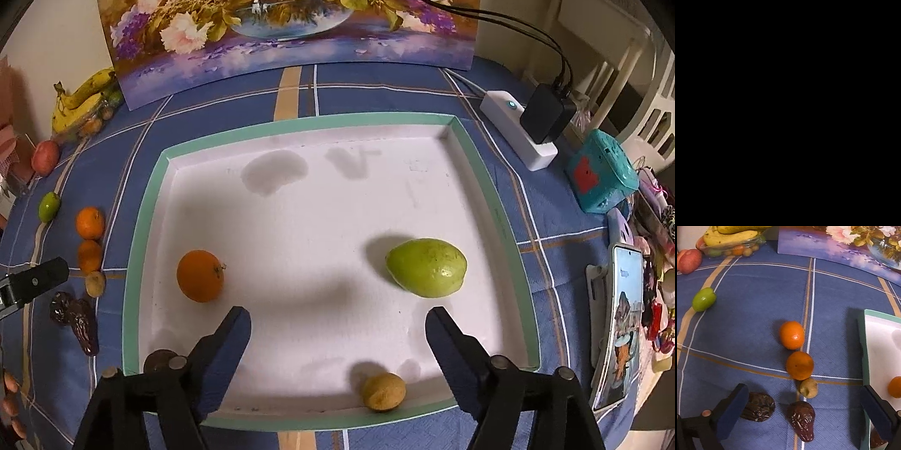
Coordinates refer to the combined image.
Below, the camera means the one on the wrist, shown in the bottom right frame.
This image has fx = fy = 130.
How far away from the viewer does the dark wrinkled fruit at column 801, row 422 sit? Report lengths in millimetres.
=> 133 mm
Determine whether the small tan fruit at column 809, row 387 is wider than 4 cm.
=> no
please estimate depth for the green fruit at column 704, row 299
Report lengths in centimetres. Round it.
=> 18 cm
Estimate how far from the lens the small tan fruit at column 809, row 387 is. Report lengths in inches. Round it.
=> 6 in
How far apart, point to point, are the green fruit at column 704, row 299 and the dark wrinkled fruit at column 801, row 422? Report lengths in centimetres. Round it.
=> 24 cm
